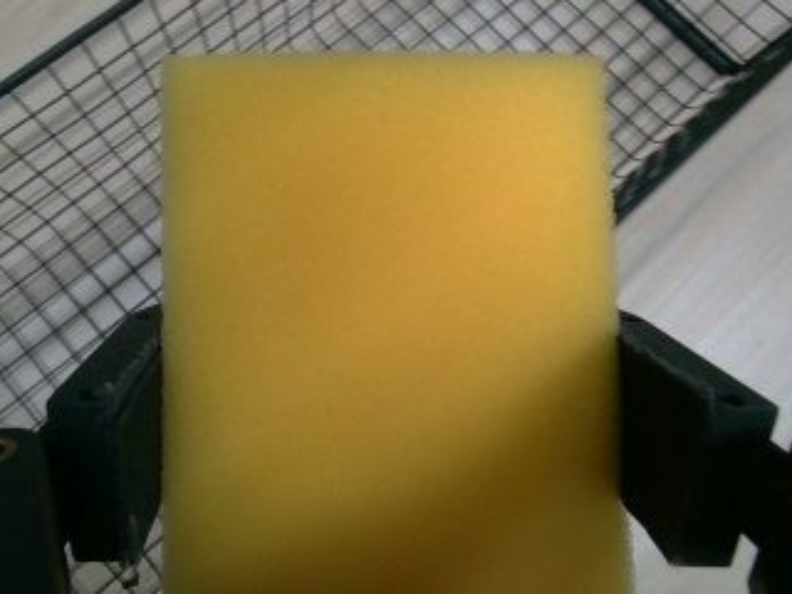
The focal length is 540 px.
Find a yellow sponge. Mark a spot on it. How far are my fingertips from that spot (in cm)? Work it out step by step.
Where the fingertips would meet: pixel (380, 328), depth ≈ 11.2 cm
Yellow sponge: pixel (392, 290), depth ≈ 7.3 cm
Ahead = object depth - fingertip depth = 7.3 - 11.2 = -3.9 cm
Right of the fingertips ≈ -0.2 cm
Down from the fingertips ≈ -0.7 cm
Straight-line distance = sqrt(ahead^2 + right^2 + down^2) = sqrt((-3.9)^2 + (-0.2)^2 + (-0.7)^2) = 4.0 cm
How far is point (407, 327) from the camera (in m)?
0.07
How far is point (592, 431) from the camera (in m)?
0.08
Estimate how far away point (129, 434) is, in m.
0.07
